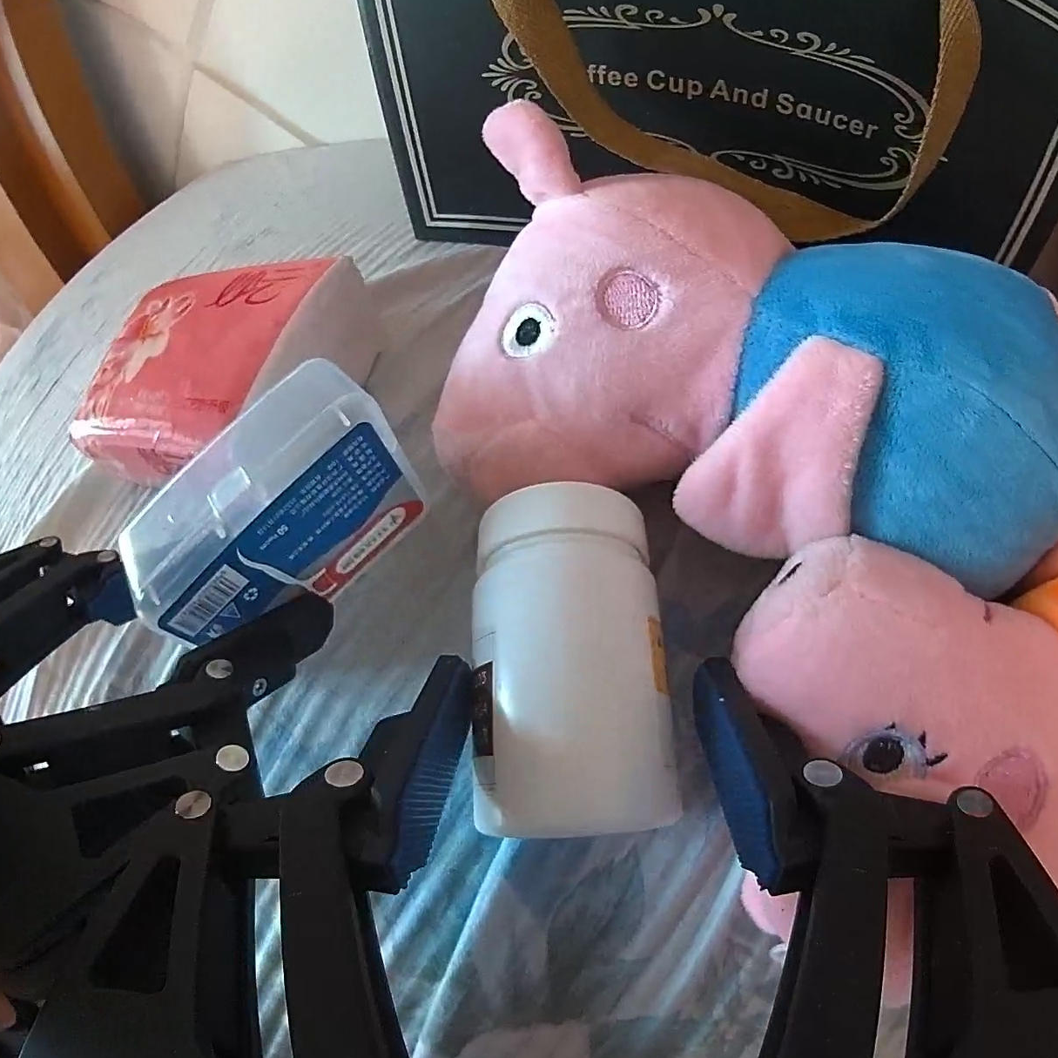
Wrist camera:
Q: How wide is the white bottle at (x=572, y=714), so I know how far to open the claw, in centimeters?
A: That'd be about 3.9 centimeters.
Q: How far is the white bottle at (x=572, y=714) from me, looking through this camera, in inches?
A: It's about 3.7 inches away.
